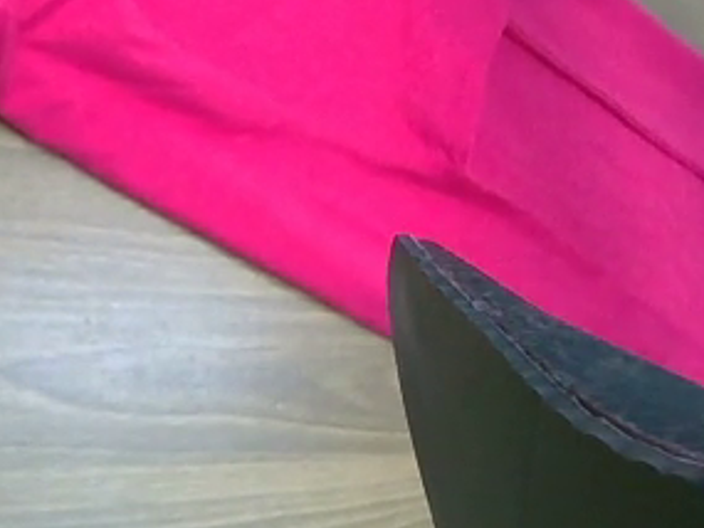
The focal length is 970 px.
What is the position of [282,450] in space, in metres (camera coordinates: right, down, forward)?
(-0.028, 0.073, 0.391)

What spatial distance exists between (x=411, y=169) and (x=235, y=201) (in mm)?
100

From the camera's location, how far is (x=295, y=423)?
396mm

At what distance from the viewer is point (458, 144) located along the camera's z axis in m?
0.463

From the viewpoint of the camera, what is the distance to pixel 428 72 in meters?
0.463

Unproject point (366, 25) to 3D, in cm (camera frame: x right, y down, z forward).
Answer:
(0.7, -11.0, 44.6)

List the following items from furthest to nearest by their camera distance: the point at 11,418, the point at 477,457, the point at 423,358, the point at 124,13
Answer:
the point at 124,13
the point at 11,418
the point at 423,358
the point at 477,457

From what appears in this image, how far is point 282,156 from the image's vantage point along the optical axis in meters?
0.402

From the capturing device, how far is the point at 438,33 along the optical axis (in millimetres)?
474

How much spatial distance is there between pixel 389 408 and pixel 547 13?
25.0 cm

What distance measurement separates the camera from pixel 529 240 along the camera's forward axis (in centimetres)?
50.0

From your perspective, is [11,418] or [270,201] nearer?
[11,418]

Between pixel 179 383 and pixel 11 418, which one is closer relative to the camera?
pixel 11 418

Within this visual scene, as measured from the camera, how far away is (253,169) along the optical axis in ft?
1.276

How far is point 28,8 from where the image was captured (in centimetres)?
31.4

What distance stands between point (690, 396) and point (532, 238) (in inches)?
16.32

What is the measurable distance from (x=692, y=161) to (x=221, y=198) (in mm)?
352

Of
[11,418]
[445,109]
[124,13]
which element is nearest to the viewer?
[11,418]

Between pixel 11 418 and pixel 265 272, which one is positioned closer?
pixel 11 418

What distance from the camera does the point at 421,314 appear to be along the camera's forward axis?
0.443 feet

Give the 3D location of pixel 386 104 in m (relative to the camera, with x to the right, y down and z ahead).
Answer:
(0.015, -0.073, 0.444)

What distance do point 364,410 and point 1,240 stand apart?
0.569 ft

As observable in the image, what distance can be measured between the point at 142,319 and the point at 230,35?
0.408 ft
